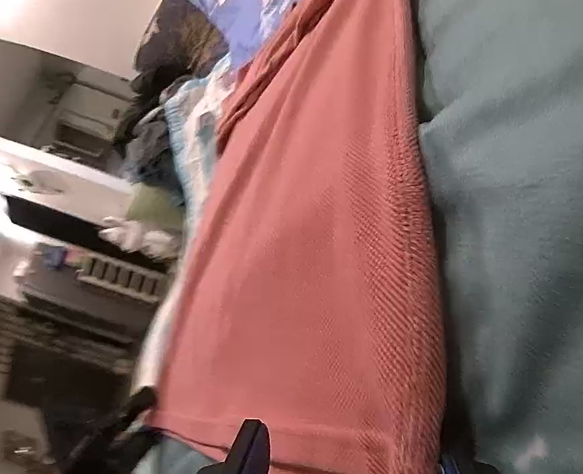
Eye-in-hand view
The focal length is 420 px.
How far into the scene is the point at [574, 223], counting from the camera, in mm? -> It's 74 millimeters away.
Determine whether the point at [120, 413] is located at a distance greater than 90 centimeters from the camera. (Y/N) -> N
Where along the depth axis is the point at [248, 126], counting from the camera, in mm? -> It's 415 millimeters away.
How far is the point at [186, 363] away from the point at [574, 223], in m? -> My estimate is 0.294 meters.
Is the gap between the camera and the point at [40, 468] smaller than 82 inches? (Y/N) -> N
